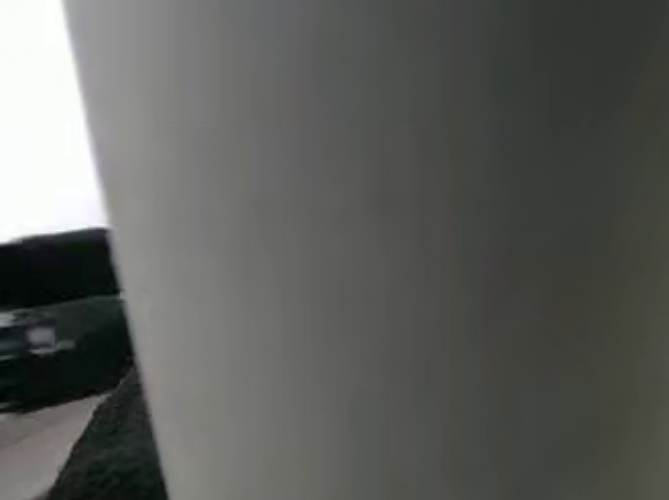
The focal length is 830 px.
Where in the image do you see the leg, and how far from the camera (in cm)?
(511, 204), 4.4 cm

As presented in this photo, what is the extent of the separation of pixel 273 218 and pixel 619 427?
0.024 meters

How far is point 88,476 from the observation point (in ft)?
0.229

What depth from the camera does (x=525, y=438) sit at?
0.165ft

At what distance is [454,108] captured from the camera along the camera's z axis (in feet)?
0.139

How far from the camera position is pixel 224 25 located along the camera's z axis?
4.4cm

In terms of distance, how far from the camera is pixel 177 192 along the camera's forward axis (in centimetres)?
5.1

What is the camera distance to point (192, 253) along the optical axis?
5.2cm

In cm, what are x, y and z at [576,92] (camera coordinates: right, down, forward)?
(1.2, -0.8, 4.1)

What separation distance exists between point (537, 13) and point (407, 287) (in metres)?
0.017

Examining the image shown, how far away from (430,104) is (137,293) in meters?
0.027

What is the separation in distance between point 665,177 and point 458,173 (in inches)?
0.43

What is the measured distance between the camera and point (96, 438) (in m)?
0.075

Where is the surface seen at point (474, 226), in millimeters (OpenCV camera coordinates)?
(8, -1, 45)

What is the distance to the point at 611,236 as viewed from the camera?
0.146 feet
